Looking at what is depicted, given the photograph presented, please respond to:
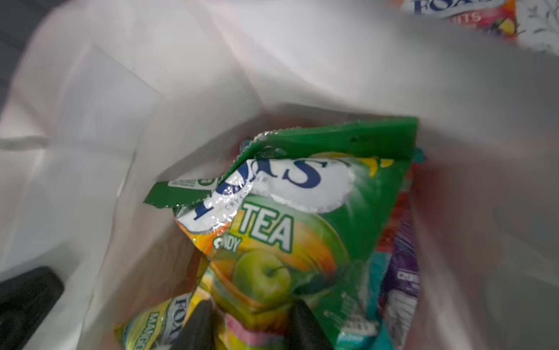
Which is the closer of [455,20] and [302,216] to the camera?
[302,216]

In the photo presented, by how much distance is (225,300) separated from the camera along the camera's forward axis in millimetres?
86

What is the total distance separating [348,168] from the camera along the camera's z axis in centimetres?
11.5

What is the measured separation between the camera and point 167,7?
0.076 metres

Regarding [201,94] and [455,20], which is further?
[455,20]

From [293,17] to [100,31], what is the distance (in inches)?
2.46

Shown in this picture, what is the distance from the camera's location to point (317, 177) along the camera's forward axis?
110 millimetres

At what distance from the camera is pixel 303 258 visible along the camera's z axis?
0.314 feet

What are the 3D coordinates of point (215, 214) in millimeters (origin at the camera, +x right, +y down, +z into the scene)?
(-34, 19, 124)

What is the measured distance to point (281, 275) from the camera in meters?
0.090

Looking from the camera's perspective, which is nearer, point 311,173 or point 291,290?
point 291,290

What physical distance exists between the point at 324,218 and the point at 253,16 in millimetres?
75

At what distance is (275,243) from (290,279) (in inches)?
0.54

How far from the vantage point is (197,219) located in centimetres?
12.8

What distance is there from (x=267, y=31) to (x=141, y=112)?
5.8 centimetres

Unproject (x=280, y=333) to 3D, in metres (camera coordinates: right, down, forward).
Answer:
(0.000, 0.053, 0.087)

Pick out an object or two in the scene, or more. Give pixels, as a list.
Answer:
- purple pkt (405, 264)
- yellow Mango Tea pkt (151, 335)

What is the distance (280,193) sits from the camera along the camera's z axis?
0.107 meters
